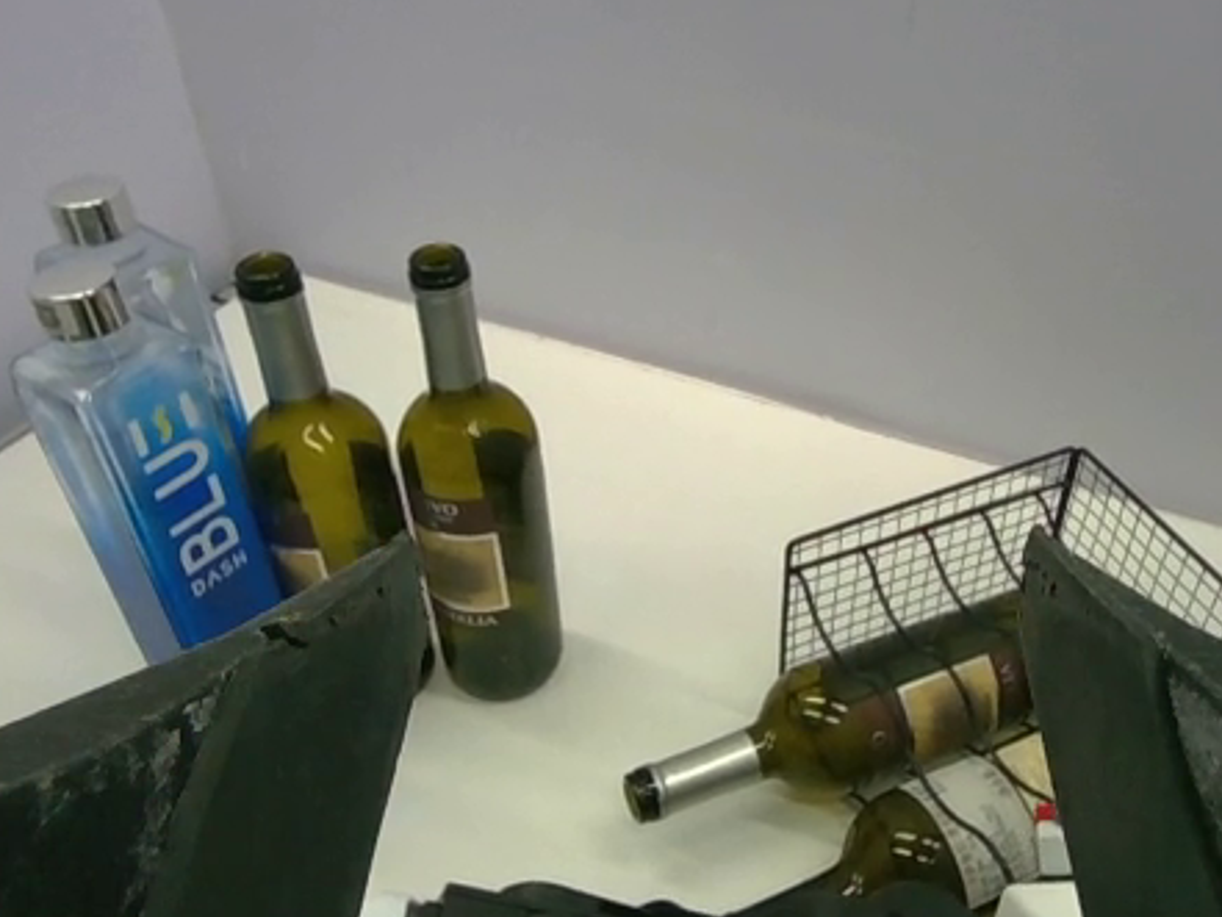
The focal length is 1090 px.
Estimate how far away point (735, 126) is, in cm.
78.8
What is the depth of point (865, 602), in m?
0.733
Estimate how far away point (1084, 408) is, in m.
0.811
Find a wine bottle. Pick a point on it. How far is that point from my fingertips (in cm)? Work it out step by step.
Where the fingertips would meet: at (719, 571), depth: about 14.9 cm
Wine bottle: at (901, 699), depth: about 58.1 cm
Forward = object depth - fingertip depth = 58.1 - 14.9 = 43.2 cm
Right of the fingertips: about 8.0 cm
Down from the fingertips: about 12.6 cm
Distance = sqrt(forward^2 + right^2 + down^2) = sqrt(43.2^2 + 8.0^2 + 12.6^2) = 45.7 cm
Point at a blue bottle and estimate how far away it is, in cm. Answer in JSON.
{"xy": [87, 206], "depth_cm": 49.9}
